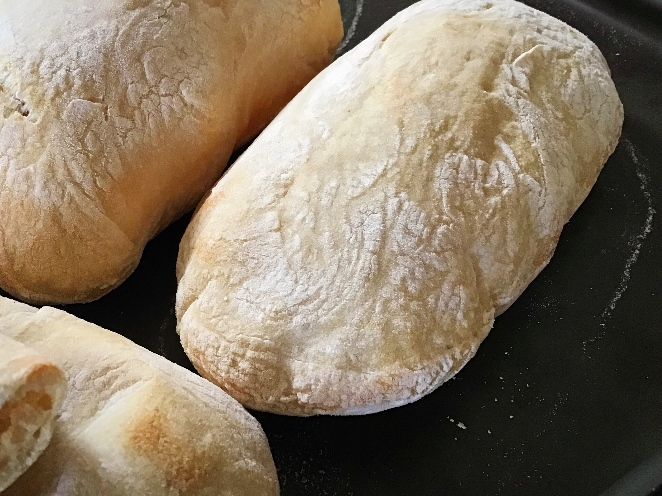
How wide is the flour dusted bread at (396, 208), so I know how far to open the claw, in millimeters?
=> ~90 millimeters.
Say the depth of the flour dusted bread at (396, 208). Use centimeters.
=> ~29.5 centimeters.
